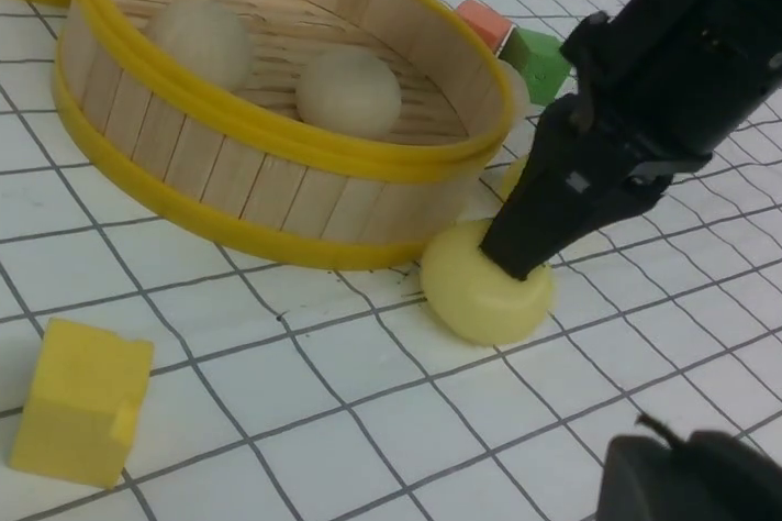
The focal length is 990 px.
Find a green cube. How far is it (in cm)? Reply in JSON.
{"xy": [528, 51], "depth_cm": 62.3}
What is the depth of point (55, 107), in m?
0.46
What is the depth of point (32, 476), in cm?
30.8
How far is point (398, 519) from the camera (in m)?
0.34
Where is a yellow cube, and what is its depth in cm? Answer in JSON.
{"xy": [75, 438], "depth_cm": 29.8}
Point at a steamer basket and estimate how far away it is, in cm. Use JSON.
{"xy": [309, 196], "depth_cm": 40.9}
